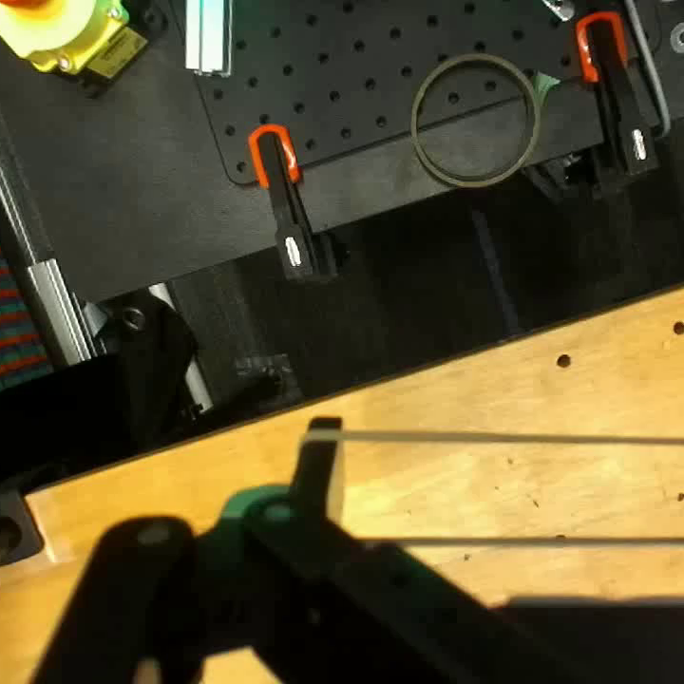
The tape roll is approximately 9.0 cm in width.
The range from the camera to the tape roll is 49.7 cm.
